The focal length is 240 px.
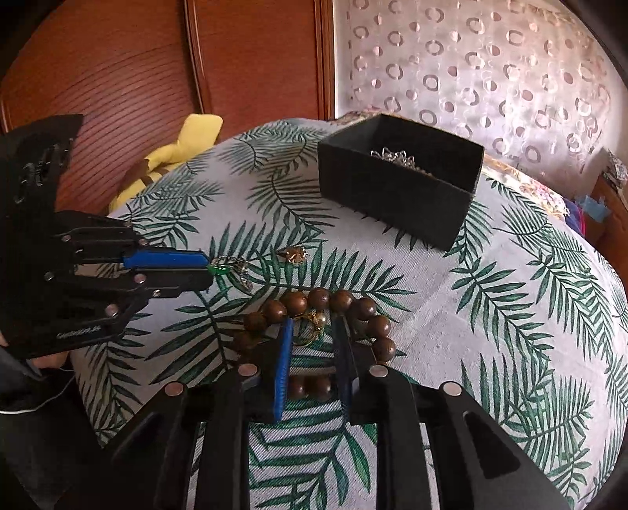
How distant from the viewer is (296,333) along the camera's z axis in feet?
0.451

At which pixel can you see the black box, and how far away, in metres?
[397, 195], 0.167 metres

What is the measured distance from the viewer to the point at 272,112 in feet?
3.102

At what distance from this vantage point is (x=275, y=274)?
0.167 meters

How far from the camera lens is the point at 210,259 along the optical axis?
7.09 inches

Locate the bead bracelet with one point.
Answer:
(353, 306)

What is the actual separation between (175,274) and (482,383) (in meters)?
0.194

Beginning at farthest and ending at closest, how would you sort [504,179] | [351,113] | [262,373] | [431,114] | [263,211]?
1. [431,114]
2. [351,113]
3. [504,179]
4. [263,211]
5. [262,373]

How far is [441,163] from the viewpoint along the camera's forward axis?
22.1 cm

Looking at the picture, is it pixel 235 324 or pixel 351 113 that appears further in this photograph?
pixel 351 113

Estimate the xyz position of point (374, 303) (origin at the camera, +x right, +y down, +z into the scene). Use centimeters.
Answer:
(3.6, 2.2, 13.7)

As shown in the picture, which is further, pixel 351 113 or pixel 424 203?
pixel 351 113

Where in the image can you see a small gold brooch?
(294,255)

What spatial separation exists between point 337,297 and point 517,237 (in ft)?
0.653

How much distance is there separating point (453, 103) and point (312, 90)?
1.183 m

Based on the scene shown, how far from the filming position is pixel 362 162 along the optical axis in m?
0.166

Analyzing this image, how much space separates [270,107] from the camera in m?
0.917

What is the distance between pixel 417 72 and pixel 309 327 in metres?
2.131

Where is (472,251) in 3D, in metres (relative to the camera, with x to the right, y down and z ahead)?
(0.132, -0.011, 0.169)

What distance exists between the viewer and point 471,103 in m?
1.233
